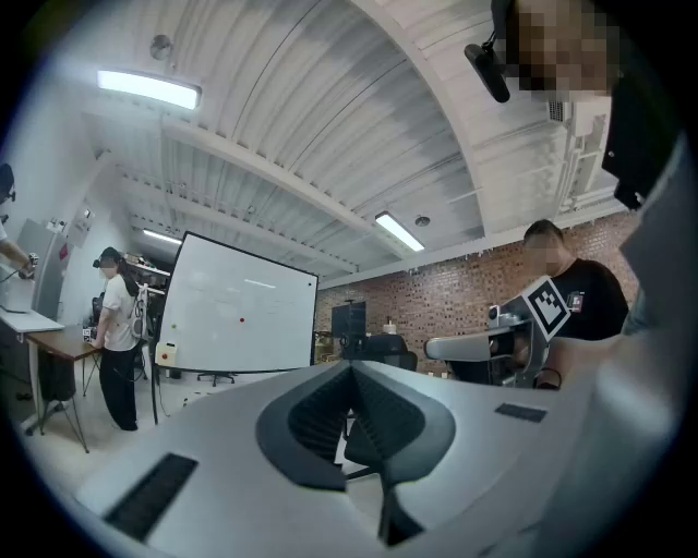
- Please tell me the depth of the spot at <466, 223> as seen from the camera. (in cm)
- 314.1 centimetres
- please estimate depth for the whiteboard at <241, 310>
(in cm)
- 123.6 centimetres
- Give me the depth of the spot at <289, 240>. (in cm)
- 406.8 centimetres
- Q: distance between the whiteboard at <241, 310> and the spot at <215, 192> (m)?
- 2.654 metres
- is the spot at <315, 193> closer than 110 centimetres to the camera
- No
